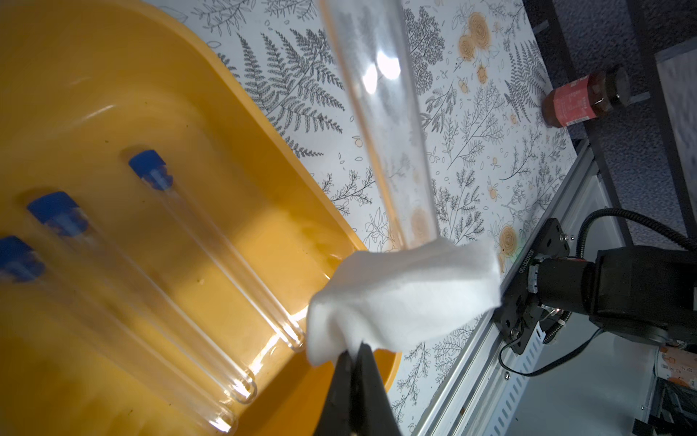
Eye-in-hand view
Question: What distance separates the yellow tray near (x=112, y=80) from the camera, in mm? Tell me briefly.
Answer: The distance from the camera to the yellow tray near (x=112, y=80) is 133 millimetres.

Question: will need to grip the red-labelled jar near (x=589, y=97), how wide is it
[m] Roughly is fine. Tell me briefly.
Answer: Edge to edge, the red-labelled jar near (x=589, y=97) spans 0.06 metres.

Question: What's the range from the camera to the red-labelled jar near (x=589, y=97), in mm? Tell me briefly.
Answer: The red-labelled jar near (x=589, y=97) lies at roughly 339 millimetres from the camera.

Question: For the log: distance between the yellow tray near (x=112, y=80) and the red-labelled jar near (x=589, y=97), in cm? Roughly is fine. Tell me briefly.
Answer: distance from the yellow tray near (x=112, y=80) to the red-labelled jar near (x=589, y=97) is roughly 51 centimetres

